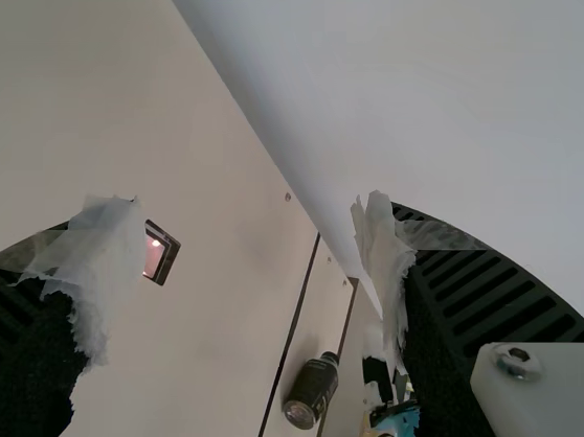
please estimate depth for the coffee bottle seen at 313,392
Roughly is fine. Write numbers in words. Seventy-six centimetres
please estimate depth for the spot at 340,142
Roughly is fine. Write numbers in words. Sixty-one centimetres
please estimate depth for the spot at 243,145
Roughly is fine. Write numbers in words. Fifty-six centimetres
